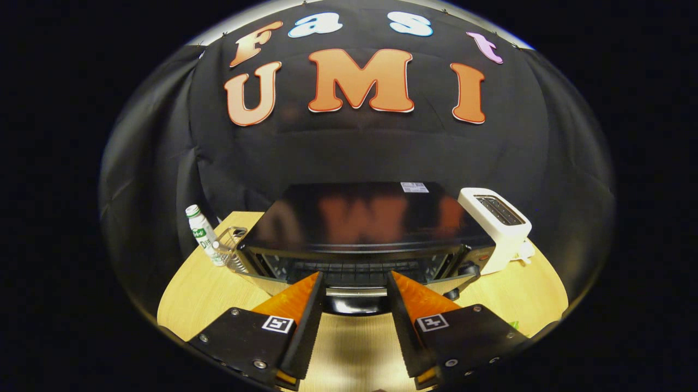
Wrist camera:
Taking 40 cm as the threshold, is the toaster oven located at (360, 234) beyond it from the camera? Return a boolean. false
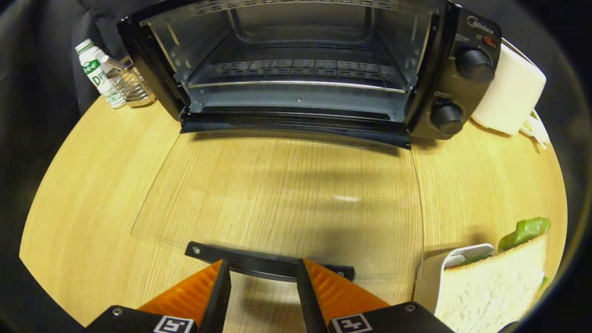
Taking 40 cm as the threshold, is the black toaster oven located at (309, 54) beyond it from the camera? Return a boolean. false
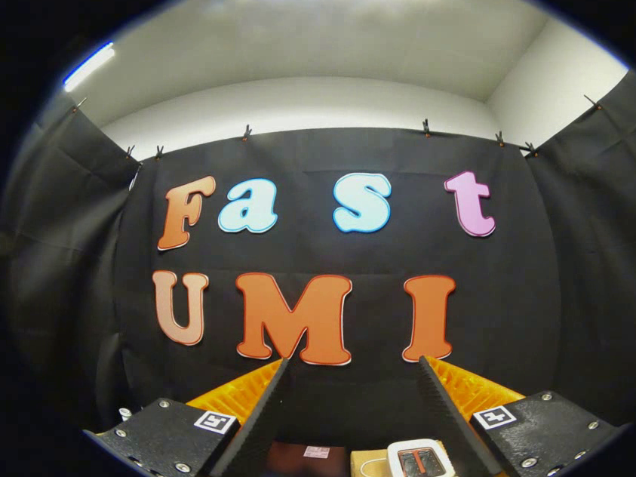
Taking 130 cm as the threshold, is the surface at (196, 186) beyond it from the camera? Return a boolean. false
